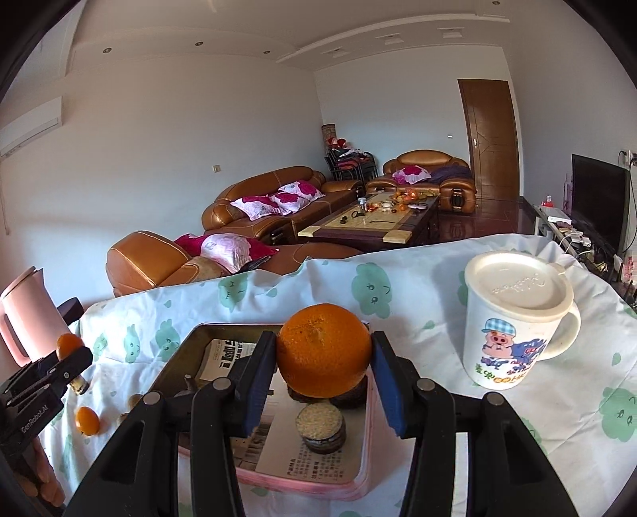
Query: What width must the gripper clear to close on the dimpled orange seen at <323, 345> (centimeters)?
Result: 4 centimeters.
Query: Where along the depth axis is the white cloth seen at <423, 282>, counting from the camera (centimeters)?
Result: 25 centimeters.
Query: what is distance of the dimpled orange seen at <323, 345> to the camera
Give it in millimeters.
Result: 102 millimeters.
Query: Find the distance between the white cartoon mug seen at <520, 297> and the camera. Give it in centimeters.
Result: 13 centimeters.
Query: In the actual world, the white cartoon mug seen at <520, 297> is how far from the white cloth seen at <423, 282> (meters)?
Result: 0.13 meters.
